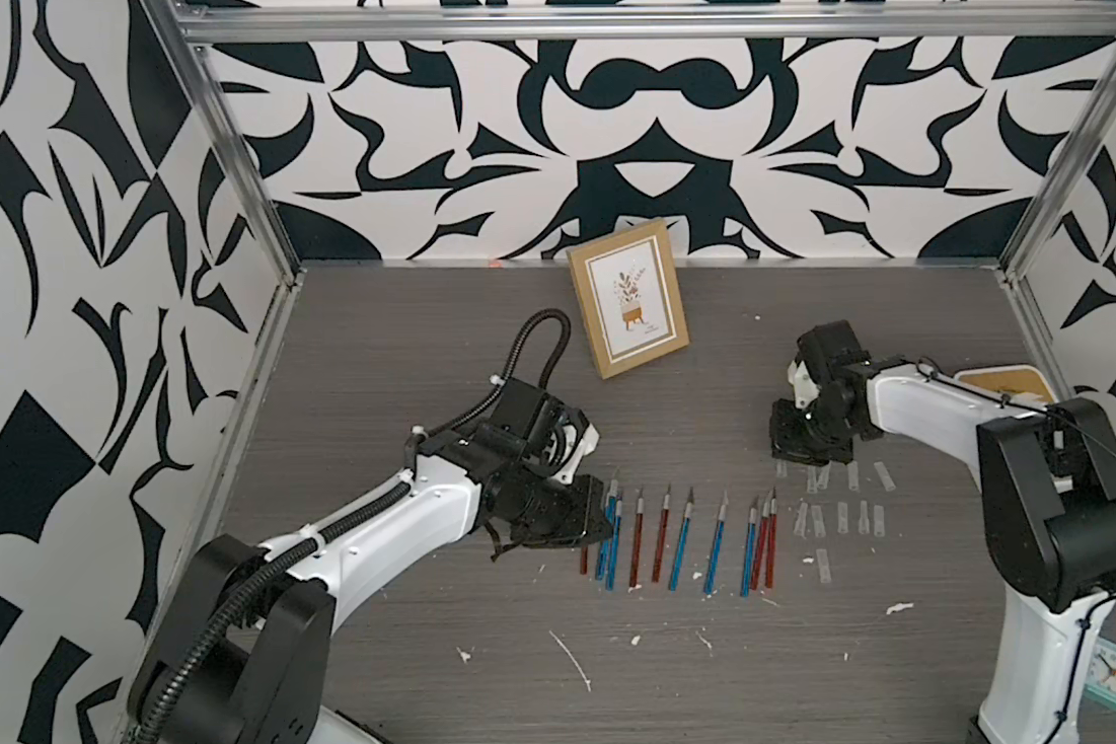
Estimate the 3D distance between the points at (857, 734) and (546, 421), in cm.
47.0
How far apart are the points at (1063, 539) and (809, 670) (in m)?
0.40
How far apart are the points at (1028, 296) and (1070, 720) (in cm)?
80.3
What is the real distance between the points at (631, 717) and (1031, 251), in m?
0.94
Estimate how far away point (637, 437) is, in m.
1.04
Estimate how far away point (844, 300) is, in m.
1.22
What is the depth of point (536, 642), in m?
0.86
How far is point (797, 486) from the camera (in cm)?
98.5
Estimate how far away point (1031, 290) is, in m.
1.27
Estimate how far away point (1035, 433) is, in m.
0.58
